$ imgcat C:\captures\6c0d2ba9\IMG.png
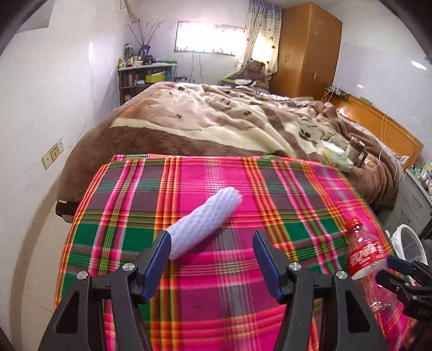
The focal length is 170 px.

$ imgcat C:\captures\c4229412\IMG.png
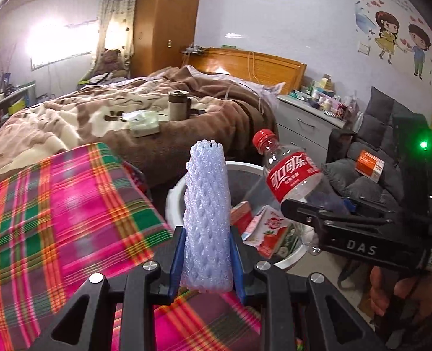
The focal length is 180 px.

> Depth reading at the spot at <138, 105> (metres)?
0.739
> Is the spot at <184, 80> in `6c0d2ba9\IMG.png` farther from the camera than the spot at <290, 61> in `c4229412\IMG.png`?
yes
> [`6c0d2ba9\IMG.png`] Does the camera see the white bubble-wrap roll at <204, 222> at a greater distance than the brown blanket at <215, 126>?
no
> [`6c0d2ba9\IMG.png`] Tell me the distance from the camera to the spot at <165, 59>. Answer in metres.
1.914
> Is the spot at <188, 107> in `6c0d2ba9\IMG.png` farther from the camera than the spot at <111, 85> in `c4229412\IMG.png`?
no
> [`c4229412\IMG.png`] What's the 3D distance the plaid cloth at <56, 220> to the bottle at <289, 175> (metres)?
0.327
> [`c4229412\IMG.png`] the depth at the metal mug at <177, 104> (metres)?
0.684
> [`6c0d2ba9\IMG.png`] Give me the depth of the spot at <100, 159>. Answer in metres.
0.346
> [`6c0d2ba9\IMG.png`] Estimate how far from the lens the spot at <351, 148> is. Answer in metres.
0.605
